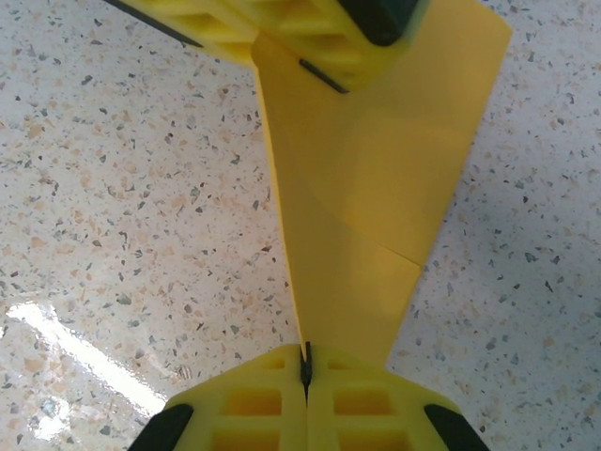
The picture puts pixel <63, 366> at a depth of 0.114 metres.
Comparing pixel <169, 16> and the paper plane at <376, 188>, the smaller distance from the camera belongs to pixel <169, 16>.
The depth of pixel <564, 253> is 0.132 metres.
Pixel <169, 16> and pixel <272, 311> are 0.088 metres apart.
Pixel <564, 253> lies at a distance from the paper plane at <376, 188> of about 0.073 metres.
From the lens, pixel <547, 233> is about 0.133 metres away.
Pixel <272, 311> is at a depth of 0.122 metres.
